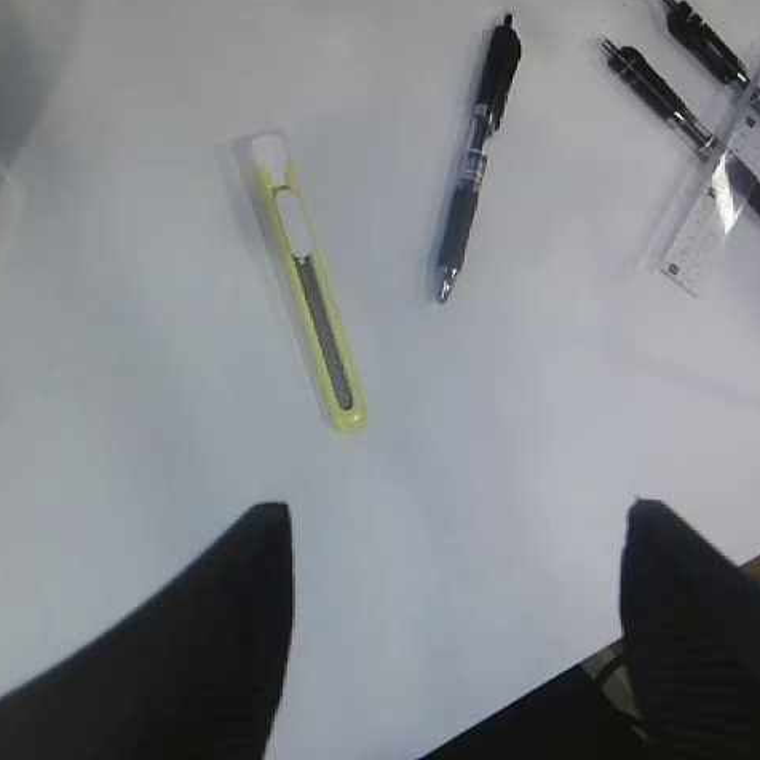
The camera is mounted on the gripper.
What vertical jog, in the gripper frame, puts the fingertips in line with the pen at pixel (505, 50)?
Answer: Up: 7.1 centimetres.
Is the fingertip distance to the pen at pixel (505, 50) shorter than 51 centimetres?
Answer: Yes.
